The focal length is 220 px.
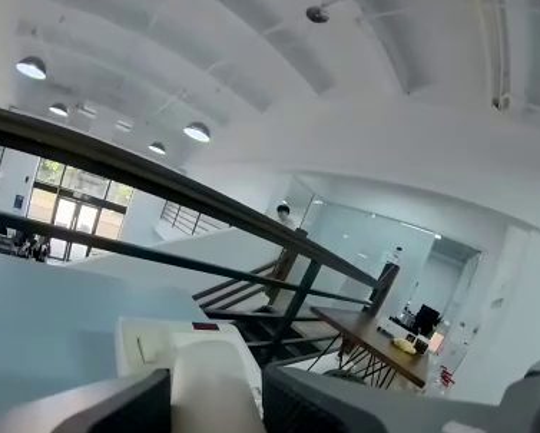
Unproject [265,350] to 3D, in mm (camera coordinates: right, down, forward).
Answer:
(5, 734, 1063)

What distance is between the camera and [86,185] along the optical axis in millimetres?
5244

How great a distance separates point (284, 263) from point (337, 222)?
7.320ft

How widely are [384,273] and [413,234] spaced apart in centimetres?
210.7

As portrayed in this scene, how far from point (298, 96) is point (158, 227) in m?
5.731

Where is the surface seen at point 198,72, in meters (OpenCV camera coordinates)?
(-1.239, -2.901, 3.869)

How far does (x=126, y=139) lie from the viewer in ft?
16.744

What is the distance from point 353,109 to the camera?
10.747 feet

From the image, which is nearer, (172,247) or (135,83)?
(172,247)

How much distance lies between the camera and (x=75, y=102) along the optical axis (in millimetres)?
3959

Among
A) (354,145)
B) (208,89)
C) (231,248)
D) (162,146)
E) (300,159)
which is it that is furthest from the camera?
(162,146)

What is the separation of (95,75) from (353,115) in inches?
215.45

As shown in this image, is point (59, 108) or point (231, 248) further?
point (59, 108)

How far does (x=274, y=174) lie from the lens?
400.8cm

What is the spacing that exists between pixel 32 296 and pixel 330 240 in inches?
193.16

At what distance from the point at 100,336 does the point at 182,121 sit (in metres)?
6.317

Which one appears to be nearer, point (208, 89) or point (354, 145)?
point (354, 145)

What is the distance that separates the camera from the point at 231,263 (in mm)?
2552

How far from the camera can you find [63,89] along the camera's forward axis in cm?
361.2

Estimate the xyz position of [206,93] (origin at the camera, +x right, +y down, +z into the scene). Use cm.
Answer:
(-125.2, -276.3, 449.9)

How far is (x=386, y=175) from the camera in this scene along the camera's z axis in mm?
2689

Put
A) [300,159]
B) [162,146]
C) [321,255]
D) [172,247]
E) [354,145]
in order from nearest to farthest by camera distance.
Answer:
1. [321,255]
2. [172,247]
3. [354,145]
4. [300,159]
5. [162,146]

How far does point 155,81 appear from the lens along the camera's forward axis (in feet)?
13.533
